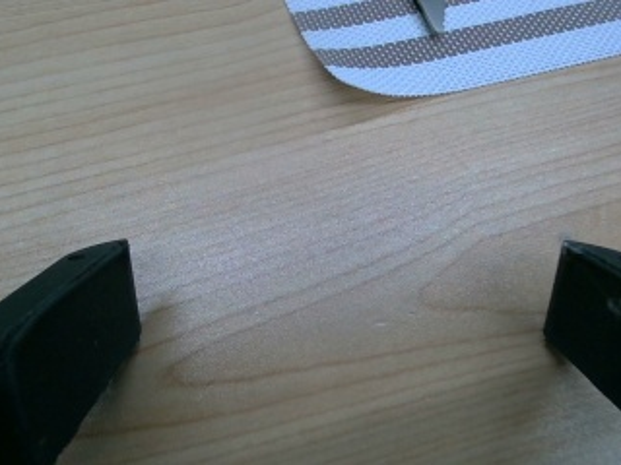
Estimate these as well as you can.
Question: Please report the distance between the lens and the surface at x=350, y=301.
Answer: 9.9 centimeters.

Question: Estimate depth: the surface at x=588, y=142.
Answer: 12.2 centimeters.

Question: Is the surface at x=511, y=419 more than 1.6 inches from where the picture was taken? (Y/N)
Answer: Y.

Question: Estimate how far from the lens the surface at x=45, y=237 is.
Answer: 10.5 centimeters.

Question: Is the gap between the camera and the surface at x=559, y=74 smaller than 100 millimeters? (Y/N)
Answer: N.

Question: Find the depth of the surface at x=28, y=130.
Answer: 11.9 centimeters.

